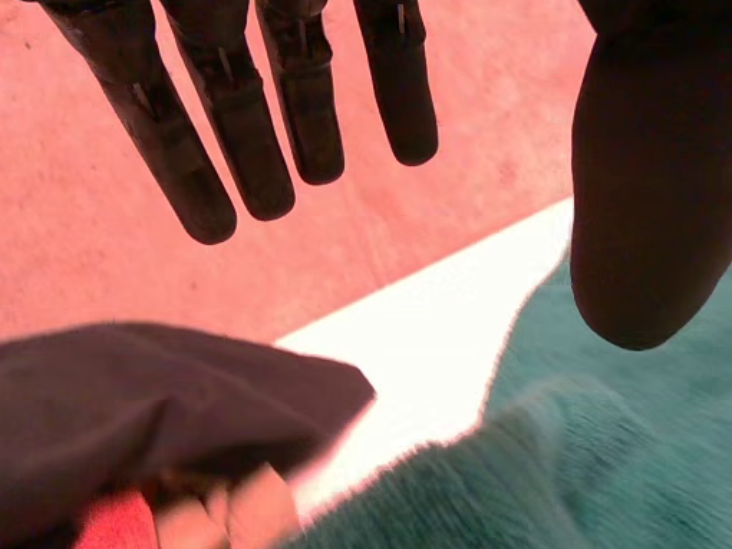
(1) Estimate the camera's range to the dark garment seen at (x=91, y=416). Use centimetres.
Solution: Its depth is about 26.9 cm.
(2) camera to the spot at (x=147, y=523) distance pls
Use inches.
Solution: 10.4 in.
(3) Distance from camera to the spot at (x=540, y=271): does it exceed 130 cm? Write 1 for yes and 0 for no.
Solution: 0
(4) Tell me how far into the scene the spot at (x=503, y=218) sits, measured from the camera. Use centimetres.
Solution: Close to 75.0 cm.
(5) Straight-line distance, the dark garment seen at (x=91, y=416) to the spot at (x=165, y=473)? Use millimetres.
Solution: Just about 47 mm.
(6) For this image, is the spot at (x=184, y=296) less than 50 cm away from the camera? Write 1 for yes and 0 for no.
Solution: 0
